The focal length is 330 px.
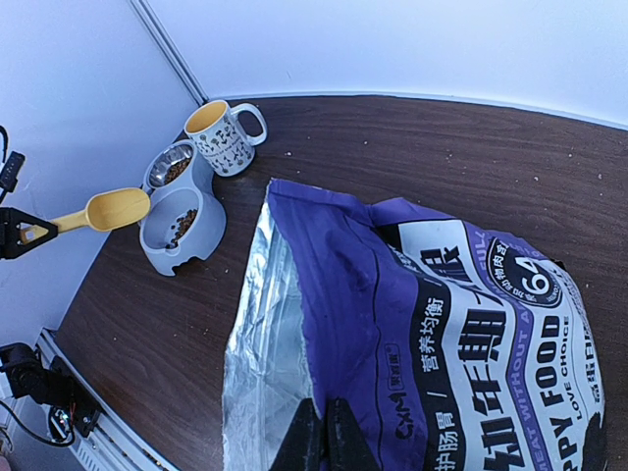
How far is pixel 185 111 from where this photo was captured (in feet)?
2.73

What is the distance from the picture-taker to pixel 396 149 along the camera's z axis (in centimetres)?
51.3

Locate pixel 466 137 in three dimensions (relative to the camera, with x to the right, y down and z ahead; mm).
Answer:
(237, -153, 485)

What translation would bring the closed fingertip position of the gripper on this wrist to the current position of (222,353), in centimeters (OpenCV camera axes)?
(-13.0, 10.6, 32.0)

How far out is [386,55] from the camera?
0.55 metres

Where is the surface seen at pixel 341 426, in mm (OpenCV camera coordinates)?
(6, 48, 73)

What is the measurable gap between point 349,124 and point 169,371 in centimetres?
50.7

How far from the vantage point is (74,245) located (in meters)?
0.59

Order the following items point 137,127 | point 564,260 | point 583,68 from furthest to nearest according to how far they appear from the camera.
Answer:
point 137,127 > point 583,68 > point 564,260

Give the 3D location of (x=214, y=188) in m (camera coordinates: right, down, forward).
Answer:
(-0.195, -0.083, 0.597)

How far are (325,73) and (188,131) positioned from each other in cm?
30.7

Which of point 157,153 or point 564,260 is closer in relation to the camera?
point 564,260

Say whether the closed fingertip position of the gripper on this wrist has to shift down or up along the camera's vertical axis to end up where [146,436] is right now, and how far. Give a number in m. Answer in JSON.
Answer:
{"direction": "down", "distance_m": 0.235}

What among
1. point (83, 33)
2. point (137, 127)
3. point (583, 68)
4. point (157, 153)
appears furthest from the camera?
point (157, 153)

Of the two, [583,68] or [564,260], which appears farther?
[583,68]

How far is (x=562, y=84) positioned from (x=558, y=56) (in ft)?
0.18

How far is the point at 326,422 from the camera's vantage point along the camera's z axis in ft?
0.26

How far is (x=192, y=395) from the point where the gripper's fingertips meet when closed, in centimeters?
38.0

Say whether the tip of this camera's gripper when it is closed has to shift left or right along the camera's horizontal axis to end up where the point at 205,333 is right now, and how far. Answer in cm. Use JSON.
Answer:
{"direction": "left", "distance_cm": 16.1}

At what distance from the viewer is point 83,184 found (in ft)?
2.00

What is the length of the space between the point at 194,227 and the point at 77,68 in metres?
0.48

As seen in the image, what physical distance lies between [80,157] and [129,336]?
1.353 ft

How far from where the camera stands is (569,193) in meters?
0.38

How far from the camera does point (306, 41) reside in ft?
1.92

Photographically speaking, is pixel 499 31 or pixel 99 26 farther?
pixel 99 26

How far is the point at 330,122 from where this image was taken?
60.1cm

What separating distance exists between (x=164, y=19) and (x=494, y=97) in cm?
75.9
